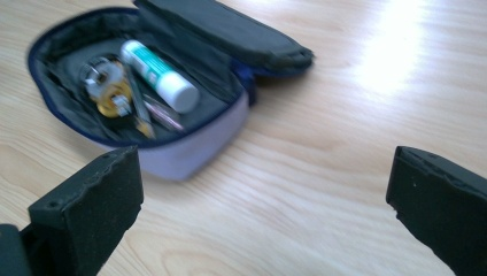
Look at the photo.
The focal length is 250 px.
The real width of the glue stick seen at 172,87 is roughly 23 millimetres.
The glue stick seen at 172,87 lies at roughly 201 millimetres from the camera.
